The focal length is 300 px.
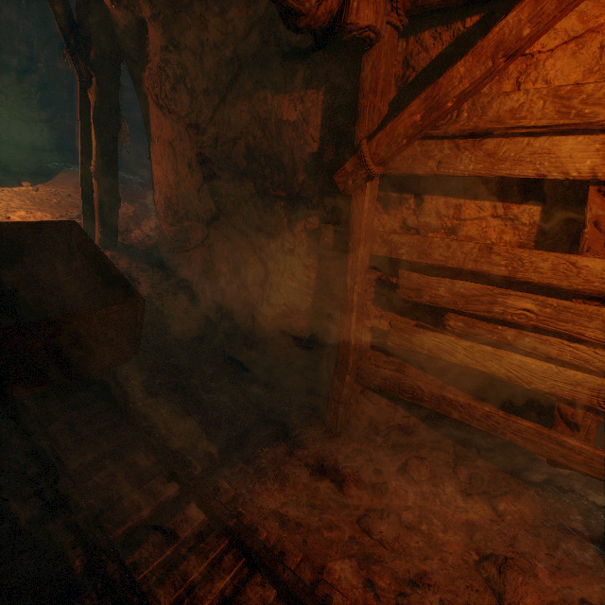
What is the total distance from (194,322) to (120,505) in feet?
8.80

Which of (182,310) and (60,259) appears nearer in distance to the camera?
(60,259)

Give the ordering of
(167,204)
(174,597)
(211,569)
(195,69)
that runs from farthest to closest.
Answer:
1. (167,204)
2. (195,69)
3. (211,569)
4. (174,597)

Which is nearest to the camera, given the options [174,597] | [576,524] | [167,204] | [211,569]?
[174,597]

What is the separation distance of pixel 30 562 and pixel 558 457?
13.3 ft

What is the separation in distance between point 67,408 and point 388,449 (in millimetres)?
3424

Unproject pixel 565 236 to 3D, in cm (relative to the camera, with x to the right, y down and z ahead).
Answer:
(202, -50, 232)

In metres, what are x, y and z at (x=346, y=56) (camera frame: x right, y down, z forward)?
(0.33, -1.84, 2.26)

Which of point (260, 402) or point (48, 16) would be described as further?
point (48, 16)

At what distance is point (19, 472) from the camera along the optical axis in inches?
103

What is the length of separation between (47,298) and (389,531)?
13.3 feet

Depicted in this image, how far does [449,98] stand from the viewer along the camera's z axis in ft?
6.14

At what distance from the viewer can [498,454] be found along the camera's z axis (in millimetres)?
3131

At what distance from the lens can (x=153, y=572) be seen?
216 centimetres

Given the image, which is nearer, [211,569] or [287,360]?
[211,569]

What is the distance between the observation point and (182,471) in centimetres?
273

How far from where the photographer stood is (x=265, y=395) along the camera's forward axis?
4.09 m

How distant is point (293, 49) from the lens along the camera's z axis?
2.76 metres

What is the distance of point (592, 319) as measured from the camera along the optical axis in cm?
203

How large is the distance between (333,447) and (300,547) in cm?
99

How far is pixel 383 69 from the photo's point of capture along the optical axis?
2.17 metres

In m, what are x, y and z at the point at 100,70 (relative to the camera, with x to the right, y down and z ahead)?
(-2.79, -3.20, 4.18)

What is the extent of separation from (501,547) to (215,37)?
5623 mm
